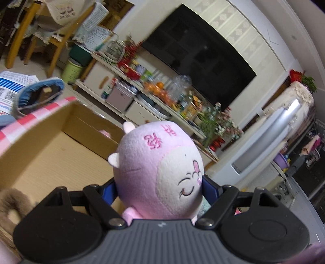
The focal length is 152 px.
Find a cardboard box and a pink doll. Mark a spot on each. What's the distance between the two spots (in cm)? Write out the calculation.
Cardboard box: pixel (51, 160), depth ≈ 23.1 cm
Pink doll: pixel (160, 173), depth ≈ 9.8 cm
Difference in the image plane ≈ 21.2 cm
Depth difference = 23.1 - 9.8 = 13.3 cm
Distance = √(difference in the image plane² + depth difference²) = √(21.2² + 13.3²) = 25.0 cm
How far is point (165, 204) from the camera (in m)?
0.10
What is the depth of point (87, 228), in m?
0.05
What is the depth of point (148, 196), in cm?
10.1
